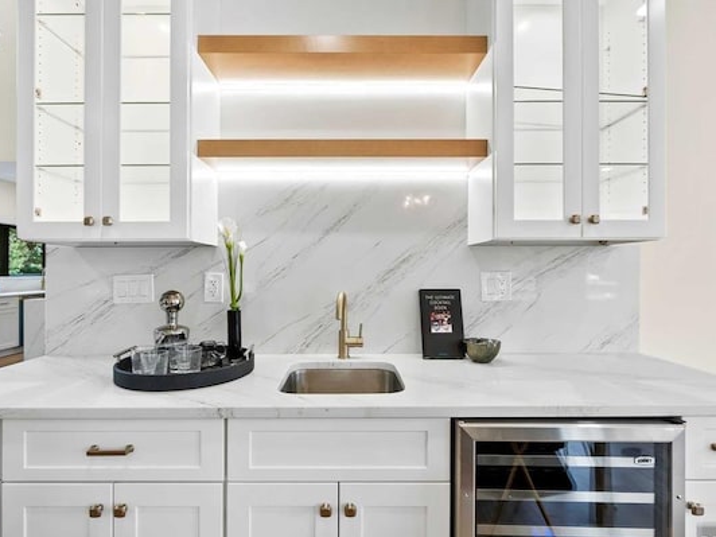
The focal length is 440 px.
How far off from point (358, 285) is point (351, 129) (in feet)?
2.32

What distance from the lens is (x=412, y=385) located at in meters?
1.49

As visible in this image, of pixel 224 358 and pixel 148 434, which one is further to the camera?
pixel 224 358

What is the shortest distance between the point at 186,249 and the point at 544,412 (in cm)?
157

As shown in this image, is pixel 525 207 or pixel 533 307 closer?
pixel 525 207

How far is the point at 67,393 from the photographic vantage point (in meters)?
1.37

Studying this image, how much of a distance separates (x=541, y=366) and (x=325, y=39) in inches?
60.1

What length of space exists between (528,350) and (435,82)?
128cm

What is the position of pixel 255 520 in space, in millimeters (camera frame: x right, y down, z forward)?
(-301, 736, 1267)

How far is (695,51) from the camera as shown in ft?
6.89

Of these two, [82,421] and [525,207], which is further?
[525,207]

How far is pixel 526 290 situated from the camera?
2.00 metres

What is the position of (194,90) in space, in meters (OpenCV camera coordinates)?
(-0.62, -0.68, 1.68)

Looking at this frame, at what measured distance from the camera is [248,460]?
1269 millimetres

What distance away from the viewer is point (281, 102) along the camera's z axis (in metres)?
2.00

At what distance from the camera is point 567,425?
127cm

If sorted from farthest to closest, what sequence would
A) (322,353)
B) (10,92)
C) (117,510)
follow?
(10,92), (322,353), (117,510)

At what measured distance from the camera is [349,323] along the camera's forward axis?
1985 mm

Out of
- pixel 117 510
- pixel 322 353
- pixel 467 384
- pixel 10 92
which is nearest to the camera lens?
pixel 117 510

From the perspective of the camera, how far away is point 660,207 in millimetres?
1672

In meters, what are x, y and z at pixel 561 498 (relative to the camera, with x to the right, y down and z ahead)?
(0.60, 0.68, 1.29)

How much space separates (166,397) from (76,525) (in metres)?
0.43

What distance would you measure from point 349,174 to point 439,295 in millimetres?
677
